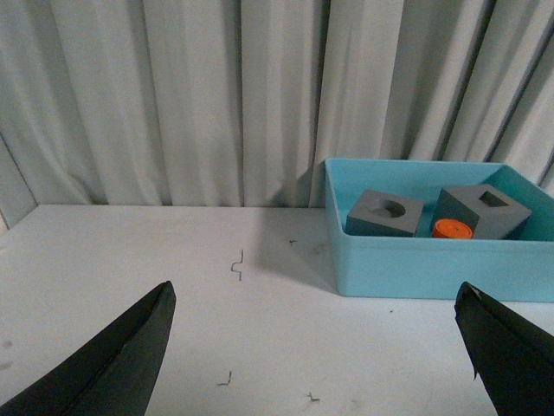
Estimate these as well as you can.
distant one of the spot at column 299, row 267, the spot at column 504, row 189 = The spot at column 504, row 189
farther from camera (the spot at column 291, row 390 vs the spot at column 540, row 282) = The spot at column 540, row 282
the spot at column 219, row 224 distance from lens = 0.604 metres
